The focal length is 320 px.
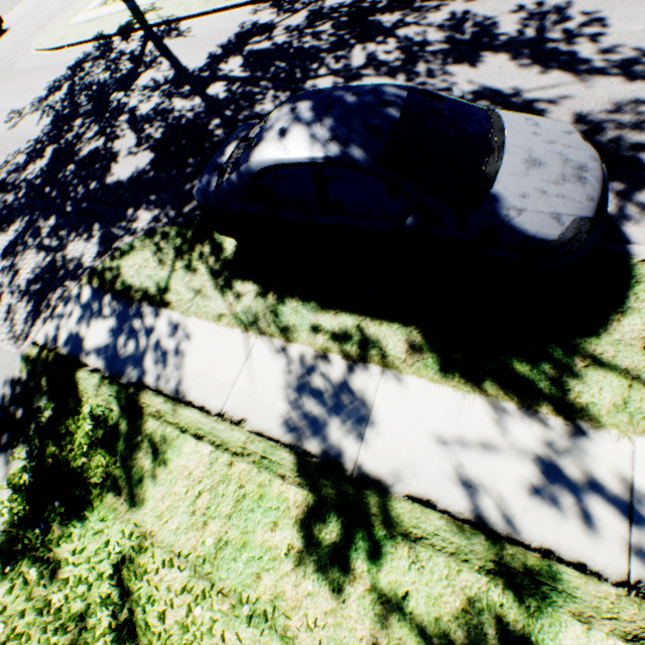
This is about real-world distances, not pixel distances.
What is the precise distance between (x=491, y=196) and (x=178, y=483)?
468 cm

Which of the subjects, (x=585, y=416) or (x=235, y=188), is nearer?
(x=585, y=416)

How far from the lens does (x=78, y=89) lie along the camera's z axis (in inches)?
459

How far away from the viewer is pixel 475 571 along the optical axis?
2.77 m

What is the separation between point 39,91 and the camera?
1290cm

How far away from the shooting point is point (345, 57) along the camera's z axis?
732 centimetres

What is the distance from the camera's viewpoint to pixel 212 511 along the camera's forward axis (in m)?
3.62

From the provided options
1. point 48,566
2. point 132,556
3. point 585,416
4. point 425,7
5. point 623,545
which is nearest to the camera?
point 623,545

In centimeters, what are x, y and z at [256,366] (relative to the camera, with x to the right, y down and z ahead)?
(-86, 57, 420)

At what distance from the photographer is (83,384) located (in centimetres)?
491

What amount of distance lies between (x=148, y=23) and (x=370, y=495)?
17.9m

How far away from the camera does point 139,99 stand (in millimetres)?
9602

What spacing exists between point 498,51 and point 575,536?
7514 mm

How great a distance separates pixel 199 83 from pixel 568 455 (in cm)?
1137

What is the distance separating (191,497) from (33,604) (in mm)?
2142

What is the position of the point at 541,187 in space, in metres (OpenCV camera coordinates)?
(2.12, -1.30, 3.12)

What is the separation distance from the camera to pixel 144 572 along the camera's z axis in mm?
3479

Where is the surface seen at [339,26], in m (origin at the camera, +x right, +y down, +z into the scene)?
(0.42, -7.45, 8.12)

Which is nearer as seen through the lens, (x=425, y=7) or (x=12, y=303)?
(x=12, y=303)

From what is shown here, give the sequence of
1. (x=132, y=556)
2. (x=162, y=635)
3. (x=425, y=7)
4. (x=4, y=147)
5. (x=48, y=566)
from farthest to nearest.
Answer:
(x=4, y=147) > (x=425, y=7) > (x=48, y=566) > (x=132, y=556) > (x=162, y=635)

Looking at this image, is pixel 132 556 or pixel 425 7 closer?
pixel 132 556

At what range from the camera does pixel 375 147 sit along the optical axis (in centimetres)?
324

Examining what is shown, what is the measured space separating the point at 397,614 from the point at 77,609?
11.5 ft
